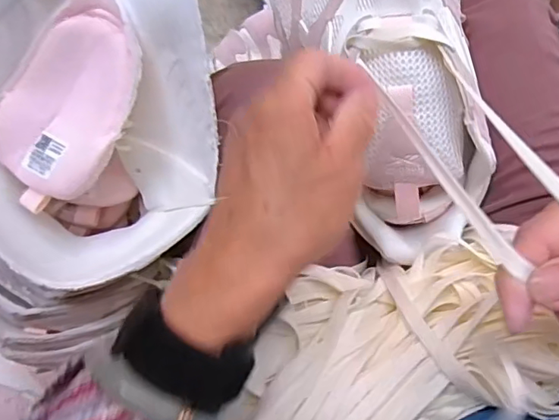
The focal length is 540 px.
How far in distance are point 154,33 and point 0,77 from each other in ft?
0.333

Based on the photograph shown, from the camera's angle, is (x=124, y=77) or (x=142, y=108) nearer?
(x=124, y=77)

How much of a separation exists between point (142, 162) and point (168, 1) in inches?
4.93

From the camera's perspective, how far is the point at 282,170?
0.742 feet

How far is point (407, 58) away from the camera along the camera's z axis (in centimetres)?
31.5

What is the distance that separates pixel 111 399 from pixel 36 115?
219 millimetres

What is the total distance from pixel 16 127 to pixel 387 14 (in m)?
0.245

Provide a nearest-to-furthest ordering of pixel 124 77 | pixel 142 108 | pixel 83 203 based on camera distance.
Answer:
pixel 124 77, pixel 142 108, pixel 83 203

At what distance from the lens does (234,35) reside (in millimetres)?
591

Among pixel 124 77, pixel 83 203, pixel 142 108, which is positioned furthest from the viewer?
pixel 83 203

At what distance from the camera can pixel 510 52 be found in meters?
0.353

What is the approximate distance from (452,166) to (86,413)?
0.232m

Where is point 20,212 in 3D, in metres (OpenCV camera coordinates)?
(-0.160, -0.001, 0.369)

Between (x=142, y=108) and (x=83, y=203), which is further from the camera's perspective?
(x=83, y=203)

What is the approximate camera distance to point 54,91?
36.6 centimetres

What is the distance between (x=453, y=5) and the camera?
343 mm

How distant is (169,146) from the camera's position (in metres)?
0.378

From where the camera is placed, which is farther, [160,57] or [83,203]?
[83,203]

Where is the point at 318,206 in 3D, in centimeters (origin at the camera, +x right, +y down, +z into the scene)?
(1.7, -0.2, 22.8)

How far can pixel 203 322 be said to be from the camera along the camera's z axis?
8.59 inches

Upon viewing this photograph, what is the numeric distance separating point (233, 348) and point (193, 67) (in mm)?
170

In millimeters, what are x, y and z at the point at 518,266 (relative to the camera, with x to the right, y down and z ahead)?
(98, 23, 214)

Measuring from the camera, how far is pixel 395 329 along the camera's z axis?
329 mm
